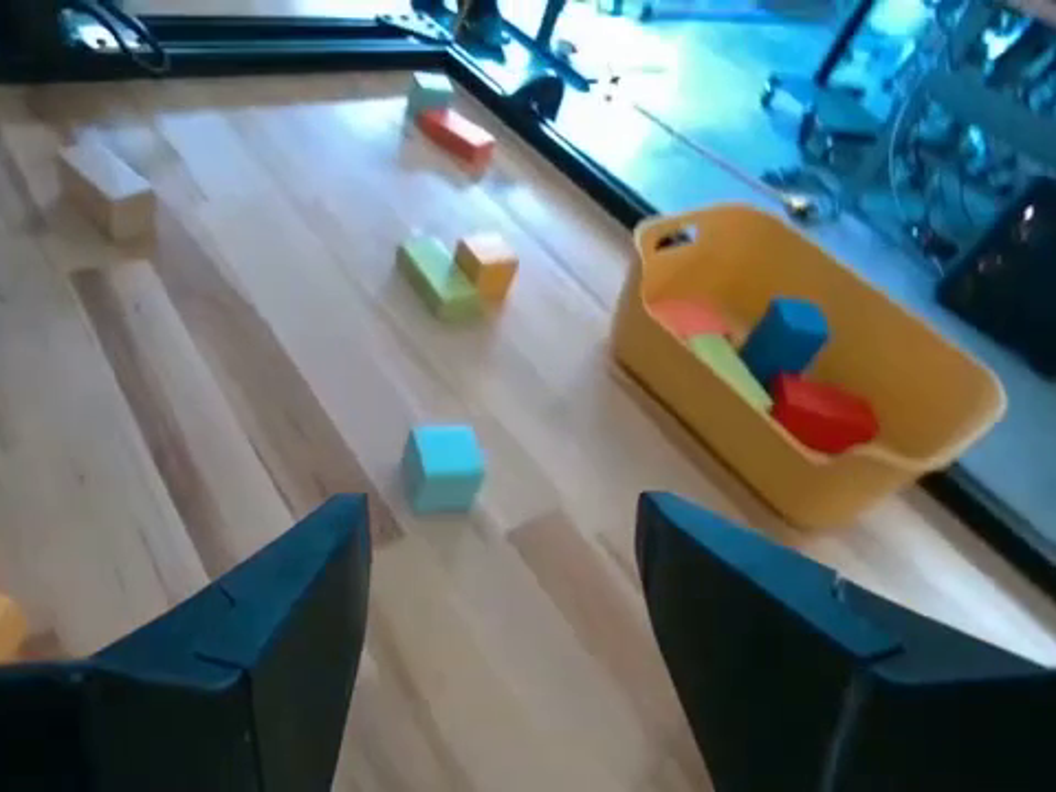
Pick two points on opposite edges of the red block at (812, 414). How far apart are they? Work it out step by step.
Physical size ≈ 6.2 cm
Endpoints: (775, 403), (876, 433)
Size in pixels = √((876 − 775)² + (433 − 403)²) = 105 px
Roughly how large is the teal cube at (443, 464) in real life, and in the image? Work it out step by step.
Physical size ≈ 4.1 cm
Endpoints: (443, 425), (443, 511)
Size in pixels = 511 − 425 = 86 px
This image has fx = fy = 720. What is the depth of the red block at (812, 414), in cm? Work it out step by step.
Distance from the camera = focal length × physical size / size in pixels = 720 × 6.2 / 105 = 42.5 cm
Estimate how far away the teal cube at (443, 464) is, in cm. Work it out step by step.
Distance from the camera = focal length × physical size / size in pixels = 720 × 4.1 / 86 = 34.3 cm
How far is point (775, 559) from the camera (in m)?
0.080
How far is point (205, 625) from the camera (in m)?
0.066
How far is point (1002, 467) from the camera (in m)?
1.961
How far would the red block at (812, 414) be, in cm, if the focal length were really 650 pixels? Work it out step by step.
Distance from the camera = focal length × physical size / size in pixels = 650 × 6.2 / 105 = 38.4 cm
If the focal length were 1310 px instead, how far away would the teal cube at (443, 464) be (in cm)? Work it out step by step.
Distance from the camera = focal length × physical size / size in pixels = 1310 × 4.1 / 86 = 62.5 cm
